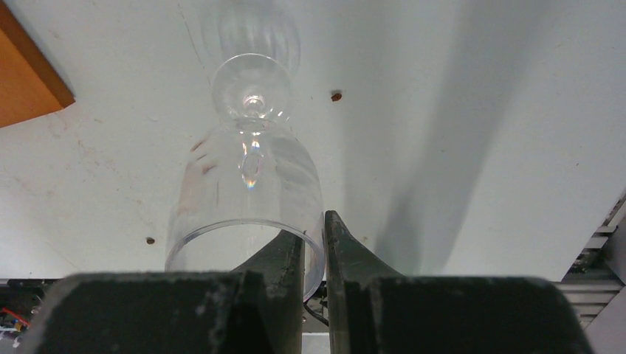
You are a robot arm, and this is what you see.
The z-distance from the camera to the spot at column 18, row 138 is 12.5 inches.
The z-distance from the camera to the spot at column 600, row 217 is 14.8 inches.
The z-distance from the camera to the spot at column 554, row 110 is 11.7 inches.
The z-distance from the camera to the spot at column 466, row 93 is 11.4 inches.
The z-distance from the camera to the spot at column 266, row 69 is 10.8 inches.
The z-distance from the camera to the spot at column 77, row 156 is 13.0 inches.
